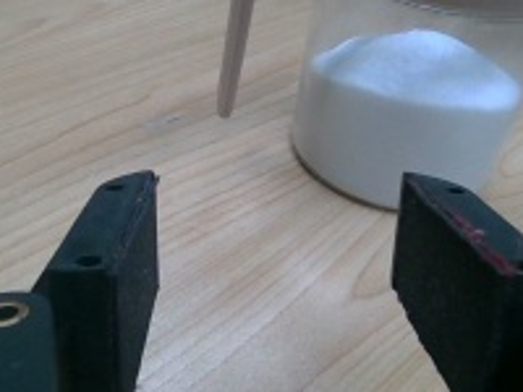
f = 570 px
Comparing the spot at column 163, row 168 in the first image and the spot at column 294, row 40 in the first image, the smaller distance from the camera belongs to the spot at column 163, row 168 in the first image.
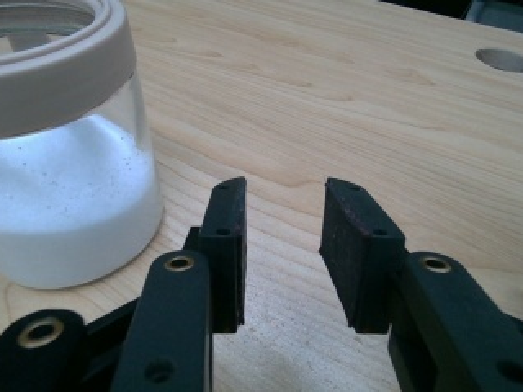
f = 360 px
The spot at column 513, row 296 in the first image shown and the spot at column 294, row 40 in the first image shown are 14.5in apart.
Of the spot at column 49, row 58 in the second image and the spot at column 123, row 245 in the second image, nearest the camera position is the spot at column 49, row 58 in the second image.
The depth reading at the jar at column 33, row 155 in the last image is 3.9in.
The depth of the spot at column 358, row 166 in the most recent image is 8.2in.
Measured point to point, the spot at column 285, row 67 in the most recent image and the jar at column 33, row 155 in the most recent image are 9.0in apart.
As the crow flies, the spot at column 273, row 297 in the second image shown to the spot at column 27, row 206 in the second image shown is 3.7in.
